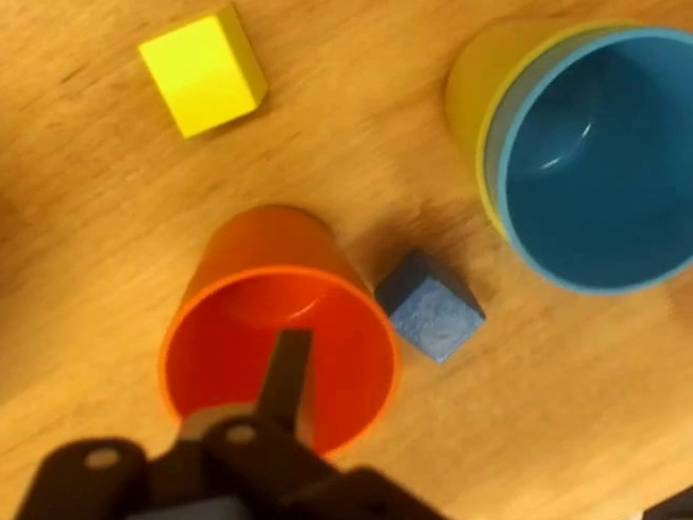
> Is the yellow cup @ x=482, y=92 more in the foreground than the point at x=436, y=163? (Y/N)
Y
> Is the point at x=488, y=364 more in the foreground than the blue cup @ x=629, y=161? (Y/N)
N
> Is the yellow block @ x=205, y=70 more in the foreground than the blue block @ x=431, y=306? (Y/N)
Y
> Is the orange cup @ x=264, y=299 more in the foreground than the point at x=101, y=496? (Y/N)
N
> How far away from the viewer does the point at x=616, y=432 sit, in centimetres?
Around 38.9 centimetres
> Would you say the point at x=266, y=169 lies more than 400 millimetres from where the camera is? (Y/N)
N
